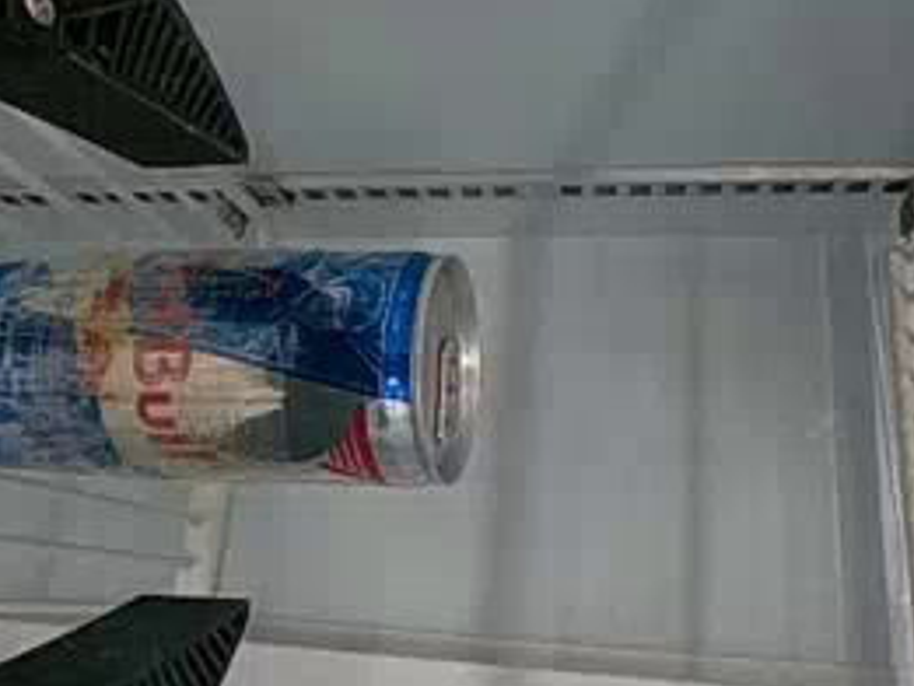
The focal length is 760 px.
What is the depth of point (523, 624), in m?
0.31
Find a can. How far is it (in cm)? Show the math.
Location: (218, 365)
Endpoints: (183, 253), (183, 477)
Span in the image = 477 - 253 = 224 px
Physical span: about 4.8 cm
Distance = focal length * physical span / span in the image = 760 * 4.8 / 224 = 16.3 cm
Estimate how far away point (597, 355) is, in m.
0.33
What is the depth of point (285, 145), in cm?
30.5
